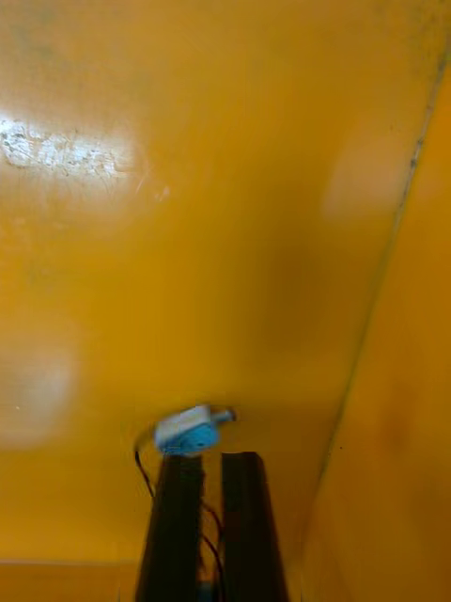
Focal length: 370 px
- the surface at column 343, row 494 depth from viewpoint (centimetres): 13.7
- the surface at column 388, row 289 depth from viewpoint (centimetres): 12.8
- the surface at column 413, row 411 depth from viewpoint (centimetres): 10.9
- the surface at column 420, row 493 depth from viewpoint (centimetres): 10.2
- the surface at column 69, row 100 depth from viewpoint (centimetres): 10.4
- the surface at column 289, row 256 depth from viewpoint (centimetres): 12.4
